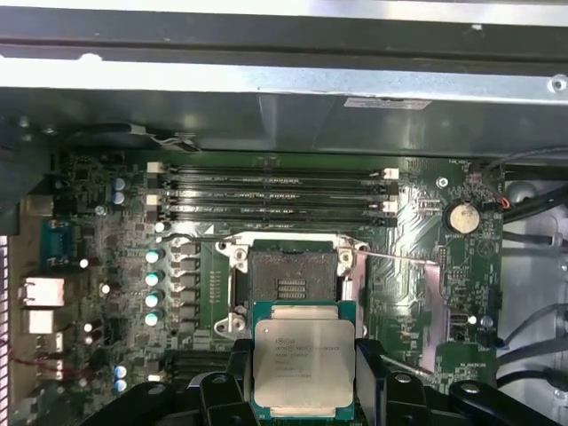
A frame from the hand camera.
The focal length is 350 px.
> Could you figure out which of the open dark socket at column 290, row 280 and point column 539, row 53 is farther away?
It's the open dark socket at column 290, row 280.
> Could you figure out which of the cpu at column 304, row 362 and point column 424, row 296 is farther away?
It's point column 424, row 296.
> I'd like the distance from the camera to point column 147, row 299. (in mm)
Estimated at 228 mm.
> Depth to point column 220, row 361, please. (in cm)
Estimated at 24 cm.
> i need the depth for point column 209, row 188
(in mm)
234 mm or so.
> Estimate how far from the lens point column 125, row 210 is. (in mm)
The camera is 236 mm from point column 125, row 210.
